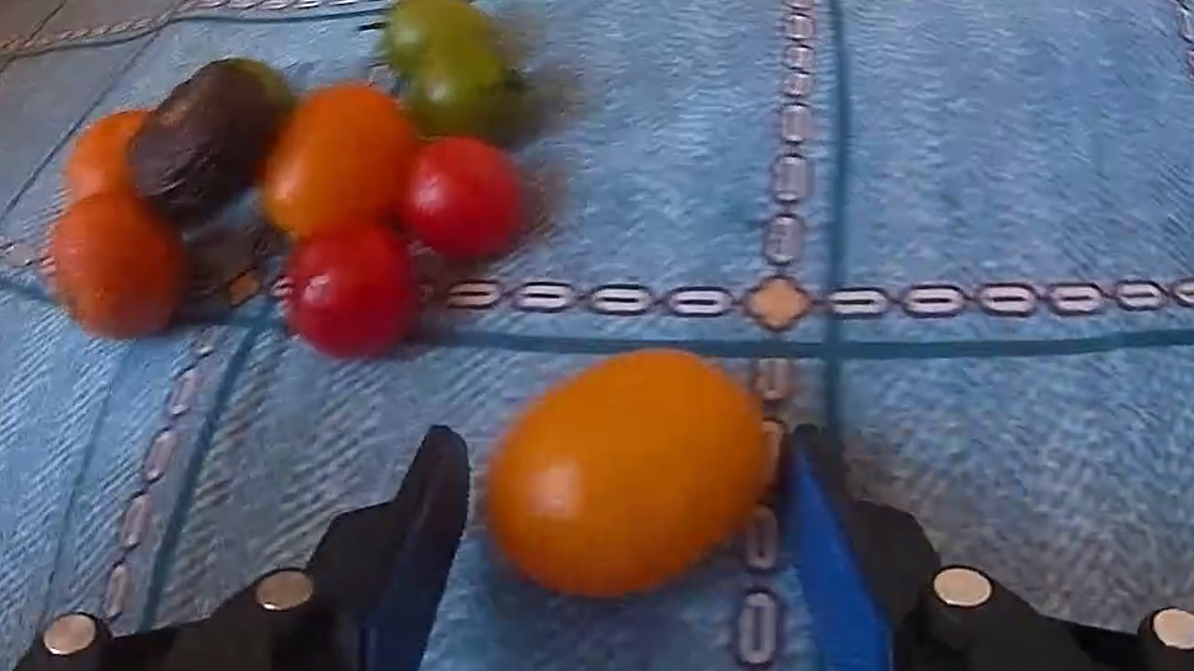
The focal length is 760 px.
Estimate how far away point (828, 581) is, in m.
0.088
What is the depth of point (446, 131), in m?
0.180
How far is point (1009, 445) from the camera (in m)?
0.122
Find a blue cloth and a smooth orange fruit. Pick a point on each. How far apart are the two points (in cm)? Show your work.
Blue cloth: at (970, 112), depth ~ 17.6 cm
Smooth orange fruit: at (635, 468), depth ~ 10.3 cm
Gap across the image ~ 11.0 cm
Depth gap = 17.6 - 10.3 = 7.3 cm
Straight-line distance = sqrt(gap across the image**2 + depth gap**2) = sqrt(11.0**2 + 7.3**2) = 13.2 cm
